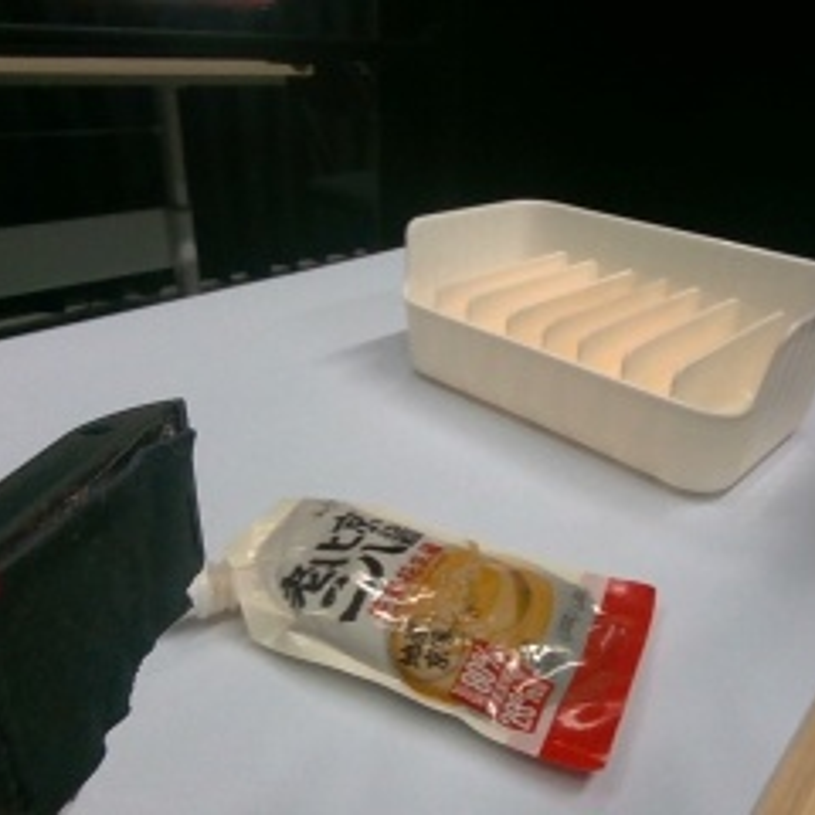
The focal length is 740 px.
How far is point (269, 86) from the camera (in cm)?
245.0
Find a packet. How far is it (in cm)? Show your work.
Location: (500, 636)
Endpoints: (224, 559), (630, 683)
Size in the image = sqrt((630 - 224)^2 + (683 - 559)^2) = 425 px
Physical size ≈ 15.3 cm
Distance = focal length * physical size / size in the image = 740 * 15.3 / 425 = 26.6 cm
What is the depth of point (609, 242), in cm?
48.1
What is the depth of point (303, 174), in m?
2.65
